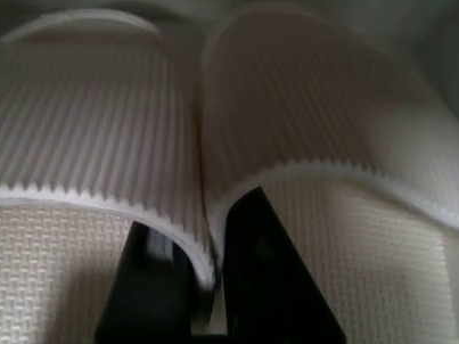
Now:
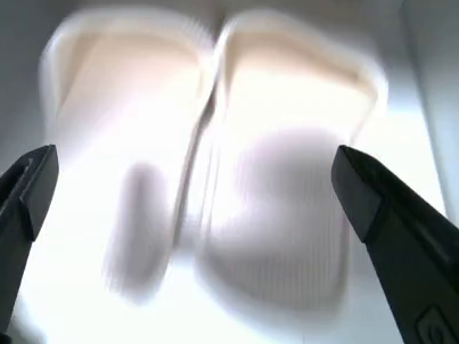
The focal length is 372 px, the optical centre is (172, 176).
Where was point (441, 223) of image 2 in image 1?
on the gripper
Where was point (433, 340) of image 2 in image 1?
on the gripper
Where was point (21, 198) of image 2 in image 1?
on the gripper
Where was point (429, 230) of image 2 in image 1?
on the gripper
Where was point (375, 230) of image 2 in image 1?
on the gripper
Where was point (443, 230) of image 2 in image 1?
on the gripper
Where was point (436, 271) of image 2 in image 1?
on the gripper
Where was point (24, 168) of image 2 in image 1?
on the gripper
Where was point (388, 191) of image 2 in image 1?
on the gripper
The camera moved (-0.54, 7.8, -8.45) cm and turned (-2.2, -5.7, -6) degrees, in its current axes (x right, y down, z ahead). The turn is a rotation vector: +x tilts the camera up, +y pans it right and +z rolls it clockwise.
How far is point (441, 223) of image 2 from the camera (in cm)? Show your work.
In image 1: it moves with the camera, so can't triangulate
Estimated depth: about 8.4 cm
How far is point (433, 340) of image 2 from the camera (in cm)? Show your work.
In image 1: it moves with the camera, so can't triangulate
Estimated depth: about 7.9 cm
